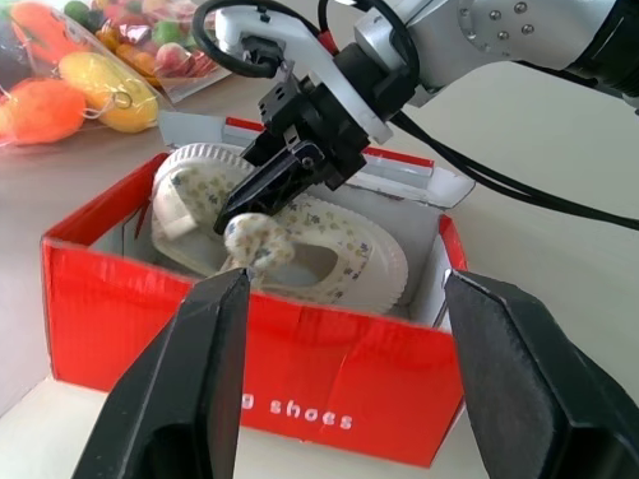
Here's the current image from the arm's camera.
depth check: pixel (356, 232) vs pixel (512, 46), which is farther pixel (356, 232)
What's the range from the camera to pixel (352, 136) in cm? 25.6 cm
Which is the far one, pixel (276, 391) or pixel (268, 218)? pixel (268, 218)
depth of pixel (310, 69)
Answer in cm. 24.9 cm
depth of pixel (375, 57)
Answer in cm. 24.9 cm
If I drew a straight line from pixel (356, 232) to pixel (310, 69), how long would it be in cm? 9.1 cm
